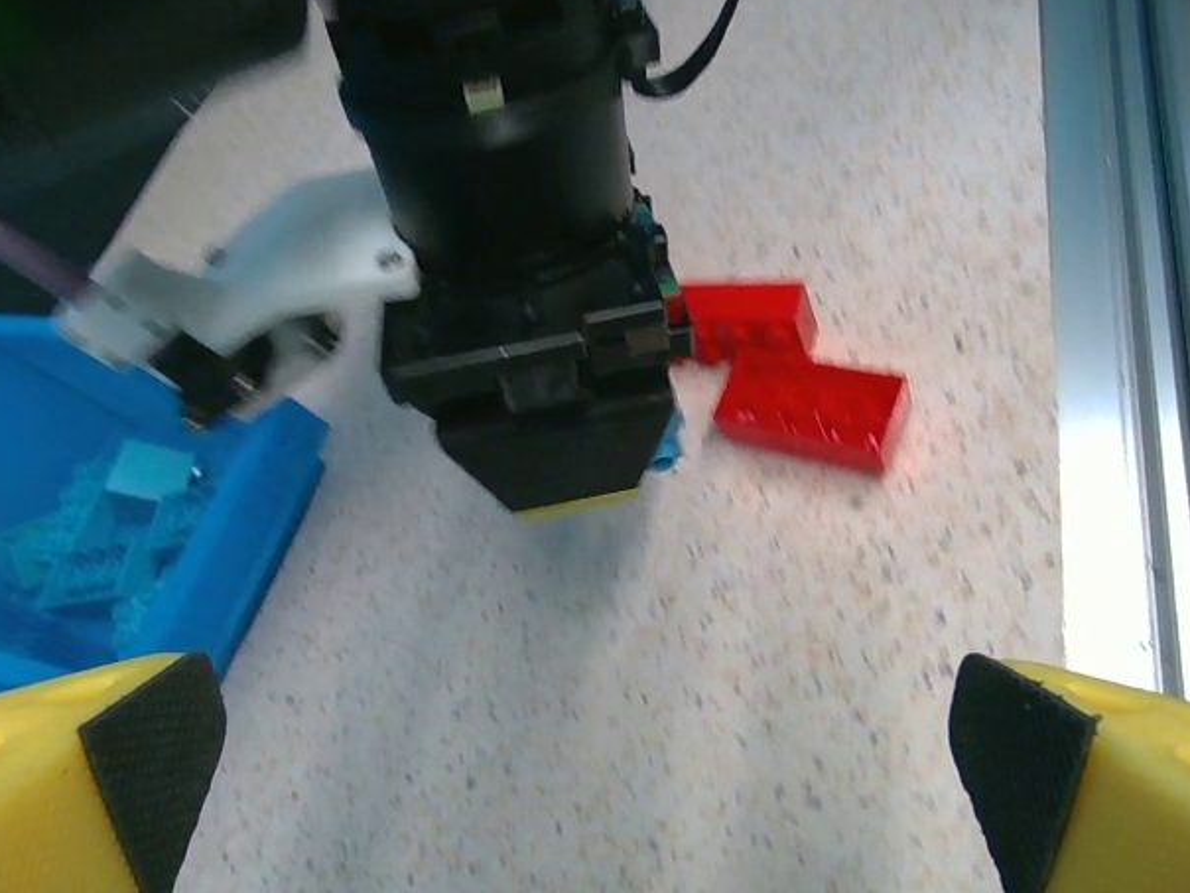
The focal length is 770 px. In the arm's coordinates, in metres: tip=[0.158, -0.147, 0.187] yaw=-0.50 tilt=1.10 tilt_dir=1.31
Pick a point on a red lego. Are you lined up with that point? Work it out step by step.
Red lego: at (836, 414)
Going straight down, the gripper lands at: (838, 829)
Error right in the picture: about 0.024 m
Error up in the picture: about 0.127 m
Picture right, in the arm's axes = (cos(yaw), sin(yaw)) = (cos(-0.50), sin(-0.50)) = (0.878, -0.479)
Picture up, in the arm's axes = (-sin(yaw), cos(yaw)) = (0.479, 0.878)
Move = error right * picture right + error up * picture up = 0.024 * (0.878, -0.479) + 0.127 * (0.479, 0.878) = (0.082, 0.100) m
New position = tip + move = (0.158, -0.147) + (0.082, 0.100) = (0.240, -0.047) m
Distance to move = sqrt(0.082^2 + 0.100^2) = 0.129 m
Lined up (within 0.02 m)? 0.129 >= 0.02, so no
